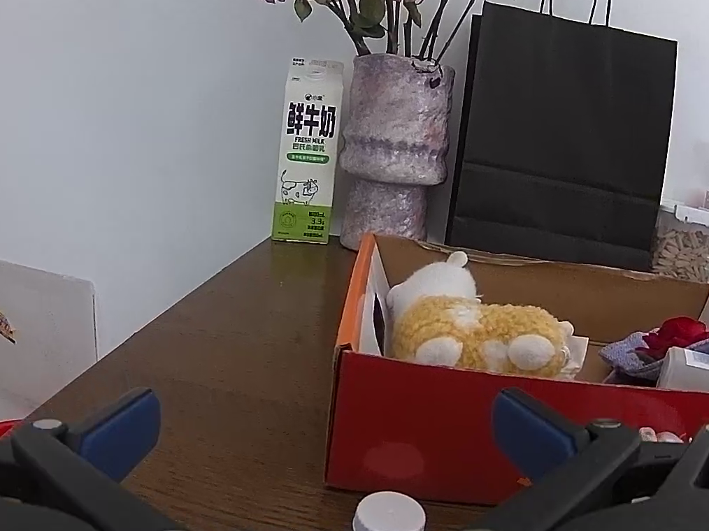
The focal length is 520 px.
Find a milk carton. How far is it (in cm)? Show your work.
Position in the image: (314, 91)
Endpoints: (280, 148), (337, 154)
Apparent size = √((337 − 280)² + (154 − 148)²) = 57 px
True size ≈ 7.0 cm
Distance from the camera = focal length × true size / apparent size = 520 × 7.0 / 57 = 63.9 cm
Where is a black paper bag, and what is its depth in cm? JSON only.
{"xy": [562, 150], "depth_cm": 55.2}
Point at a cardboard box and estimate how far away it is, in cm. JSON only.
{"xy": [410, 428], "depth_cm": 20.2}
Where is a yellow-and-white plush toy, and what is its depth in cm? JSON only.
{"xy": [442, 321], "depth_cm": 28.0}
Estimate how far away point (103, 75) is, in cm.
75.4
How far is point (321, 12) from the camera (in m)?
0.669
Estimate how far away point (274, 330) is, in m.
0.390
